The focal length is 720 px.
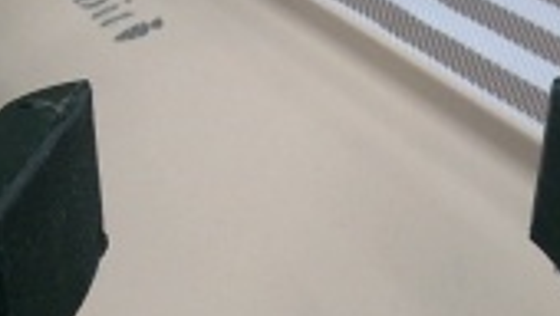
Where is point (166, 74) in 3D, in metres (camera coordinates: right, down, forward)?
(-0.042, -0.031, 0.263)

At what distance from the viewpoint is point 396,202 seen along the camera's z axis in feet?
0.692

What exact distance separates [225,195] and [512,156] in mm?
87

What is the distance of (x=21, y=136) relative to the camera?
0.088m

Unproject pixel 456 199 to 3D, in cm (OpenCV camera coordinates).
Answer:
(5.1, 1.2, 20.8)

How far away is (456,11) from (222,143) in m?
0.097

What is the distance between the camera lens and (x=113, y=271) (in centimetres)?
21.6

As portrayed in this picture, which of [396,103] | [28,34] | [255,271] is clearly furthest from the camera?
[28,34]

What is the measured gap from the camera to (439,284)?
0.634 ft

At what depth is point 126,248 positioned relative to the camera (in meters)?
0.220

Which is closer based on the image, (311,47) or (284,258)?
(284,258)

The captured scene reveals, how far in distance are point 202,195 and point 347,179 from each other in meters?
0.046

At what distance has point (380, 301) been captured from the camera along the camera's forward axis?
7.62 inches

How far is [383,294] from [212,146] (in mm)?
78

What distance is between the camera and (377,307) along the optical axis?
0.193m

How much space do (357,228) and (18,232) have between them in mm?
142

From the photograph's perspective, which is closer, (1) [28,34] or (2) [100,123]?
(2) [100,123]

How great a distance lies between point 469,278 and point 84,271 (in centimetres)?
12.3

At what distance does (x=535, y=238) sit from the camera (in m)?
0.118

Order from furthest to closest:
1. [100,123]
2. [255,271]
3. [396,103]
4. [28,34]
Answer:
[28,34] → [100,123] → [396,103] → [255,271]

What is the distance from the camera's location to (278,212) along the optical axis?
217 mm

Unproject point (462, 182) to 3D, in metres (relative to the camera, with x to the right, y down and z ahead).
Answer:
(0.053, 0.007, 0.210)
